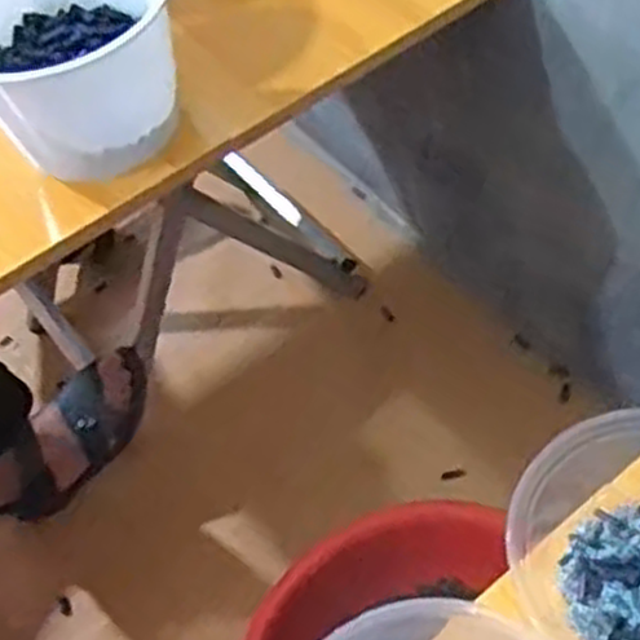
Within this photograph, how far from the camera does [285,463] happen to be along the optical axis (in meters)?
1.161

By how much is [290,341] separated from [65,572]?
1.262 ft

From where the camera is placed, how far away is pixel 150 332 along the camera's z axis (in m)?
1.113

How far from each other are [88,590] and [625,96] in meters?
0.796

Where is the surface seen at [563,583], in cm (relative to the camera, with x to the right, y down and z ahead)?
(12.2, 13.2, 46.9)

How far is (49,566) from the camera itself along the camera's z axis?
45.22 inches

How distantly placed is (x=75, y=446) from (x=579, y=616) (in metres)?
0.737

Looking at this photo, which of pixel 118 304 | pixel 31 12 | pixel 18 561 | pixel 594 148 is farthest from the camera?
pixel 118 304

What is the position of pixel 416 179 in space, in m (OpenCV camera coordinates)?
(0.126, -0.183, 1.219)

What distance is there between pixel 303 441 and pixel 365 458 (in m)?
0.080

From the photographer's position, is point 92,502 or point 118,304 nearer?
point 92,502

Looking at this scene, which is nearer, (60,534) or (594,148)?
(594,148)

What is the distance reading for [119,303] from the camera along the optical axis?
1414 millimetres

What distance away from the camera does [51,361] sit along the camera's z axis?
134.6 centimetres

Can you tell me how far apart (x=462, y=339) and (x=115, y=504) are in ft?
1.533

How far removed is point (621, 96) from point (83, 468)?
2.303 feet

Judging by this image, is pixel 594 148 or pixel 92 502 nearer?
pixel 594 148

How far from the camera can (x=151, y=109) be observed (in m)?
0.696

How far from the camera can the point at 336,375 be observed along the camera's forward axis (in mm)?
1209

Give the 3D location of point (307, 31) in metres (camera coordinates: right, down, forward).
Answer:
(-0.010, -0.248, 0.815)

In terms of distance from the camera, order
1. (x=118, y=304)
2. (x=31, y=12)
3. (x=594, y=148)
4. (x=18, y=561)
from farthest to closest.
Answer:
(x=118, y=304), (x=18, y=561), (x=594, y=148), (x=31, y=12)

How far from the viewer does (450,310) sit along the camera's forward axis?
1.198 meters

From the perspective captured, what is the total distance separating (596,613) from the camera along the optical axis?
0.456m
